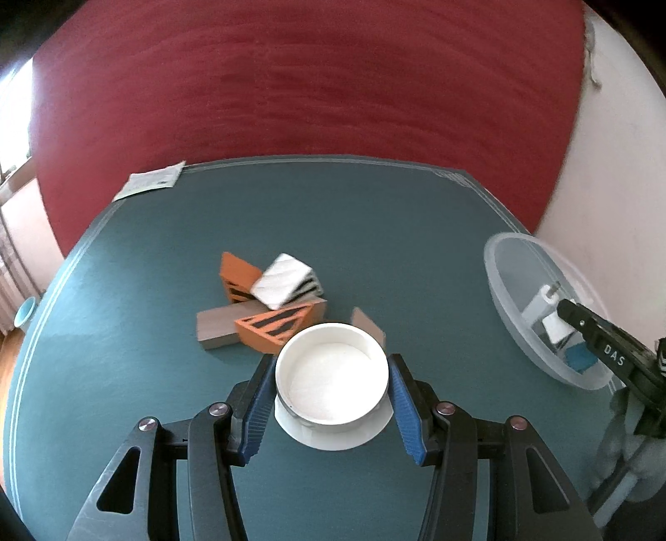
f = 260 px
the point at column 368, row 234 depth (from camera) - 29.1 cm
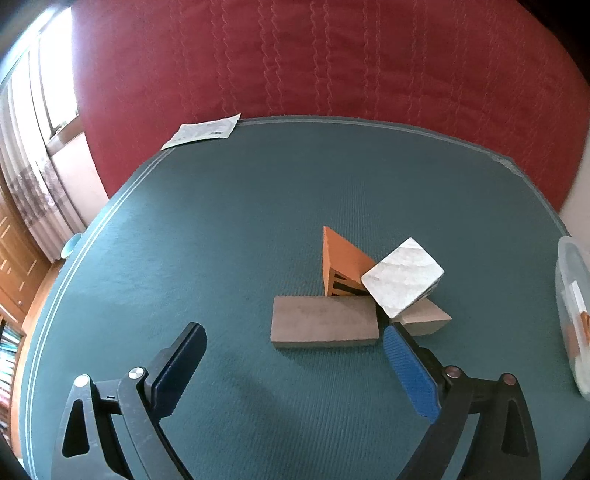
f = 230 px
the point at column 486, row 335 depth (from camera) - 11.4 cm
